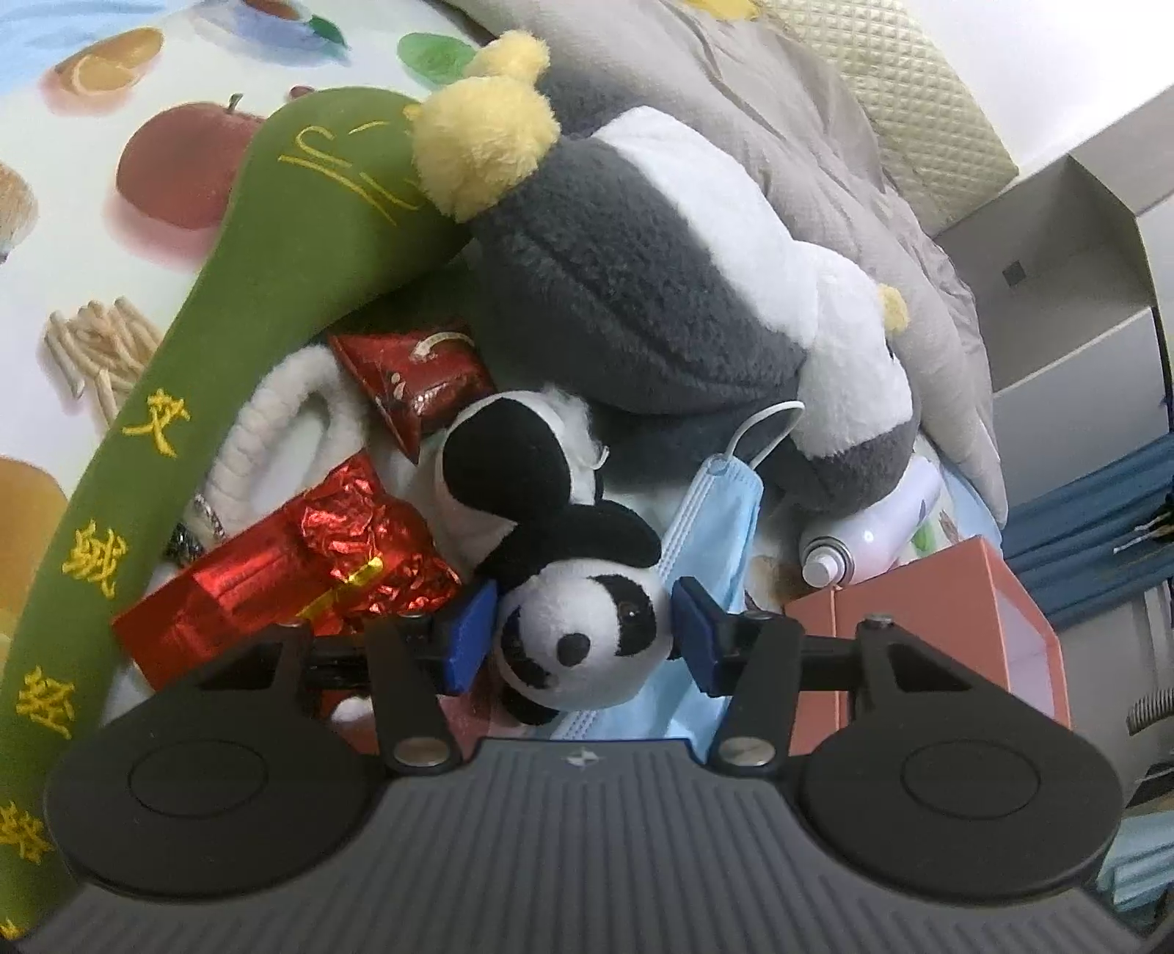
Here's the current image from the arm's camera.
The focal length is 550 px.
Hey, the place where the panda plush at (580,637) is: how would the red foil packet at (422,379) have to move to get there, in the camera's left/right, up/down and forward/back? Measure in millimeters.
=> right: 51, down: 70, back: 38
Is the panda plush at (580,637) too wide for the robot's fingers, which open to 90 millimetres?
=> No
